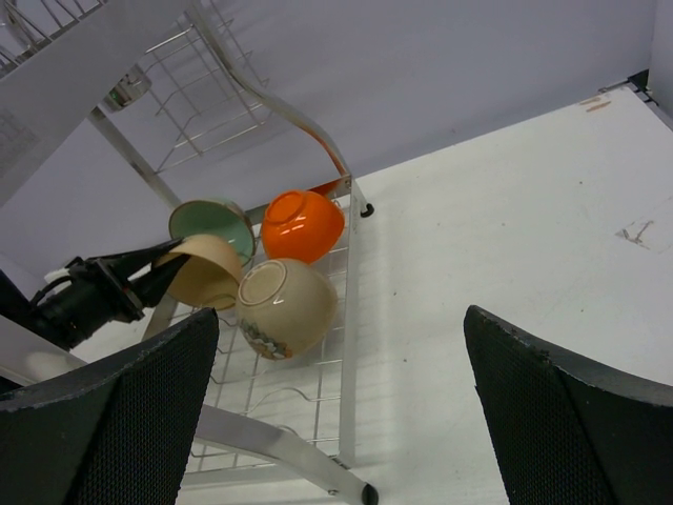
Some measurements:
Query: Does point x=240, y=54 lie farther from the camera than point x=502, y=260? (Y/N)
Result: Y
Query: Between point x=201, y=243 and point x=618, y=378, what's closest to the camera?
Result: point x=618, y=378
Query: How far away does point x=344, y=281 sit from the point where this was shot (cm)? Digits only.
Result: 52.6
